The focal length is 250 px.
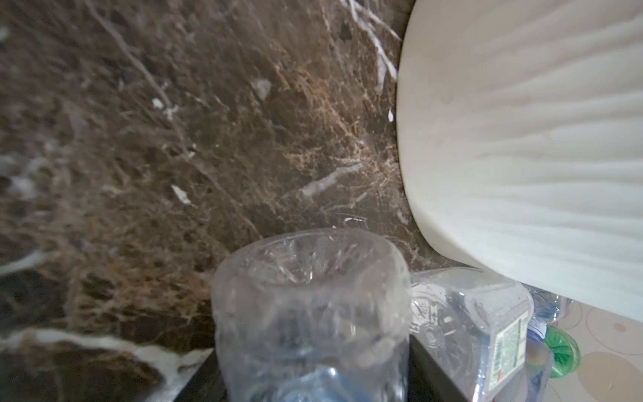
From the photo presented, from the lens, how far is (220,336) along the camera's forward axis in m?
0.072

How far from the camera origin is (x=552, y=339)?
334 millimetres

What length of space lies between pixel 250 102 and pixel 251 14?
0.100ft

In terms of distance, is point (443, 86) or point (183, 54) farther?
point (443, 86)

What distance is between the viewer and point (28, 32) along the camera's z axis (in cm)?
6.2

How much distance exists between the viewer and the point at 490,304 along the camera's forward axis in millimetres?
124

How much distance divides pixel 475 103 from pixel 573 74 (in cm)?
3.2

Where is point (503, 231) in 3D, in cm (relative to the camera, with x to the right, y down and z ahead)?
(9.2, 1.5, 12.7)

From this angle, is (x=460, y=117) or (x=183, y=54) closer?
(x=183, y=54)

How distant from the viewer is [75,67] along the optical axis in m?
0.068

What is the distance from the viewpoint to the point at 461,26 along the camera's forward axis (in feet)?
0.403

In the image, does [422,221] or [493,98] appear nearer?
[493,98]

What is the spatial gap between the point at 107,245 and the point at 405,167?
5.72 inches

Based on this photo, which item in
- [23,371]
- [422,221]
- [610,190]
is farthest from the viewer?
[422,221]

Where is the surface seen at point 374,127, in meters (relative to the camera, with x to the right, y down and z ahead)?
(0.030, -0.039, 0.144)

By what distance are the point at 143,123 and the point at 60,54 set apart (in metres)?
0.022

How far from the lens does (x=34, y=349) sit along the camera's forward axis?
66 mm

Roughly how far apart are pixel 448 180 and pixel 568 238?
5.3 centimetres

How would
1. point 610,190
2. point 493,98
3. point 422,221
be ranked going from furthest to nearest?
point 422,221 > point 493,98 > point 610,190

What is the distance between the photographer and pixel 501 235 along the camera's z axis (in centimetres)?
13.0

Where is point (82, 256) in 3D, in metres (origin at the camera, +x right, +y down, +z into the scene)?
(-0.069, 0.015, 0.071)

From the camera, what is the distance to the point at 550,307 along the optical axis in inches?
10.01
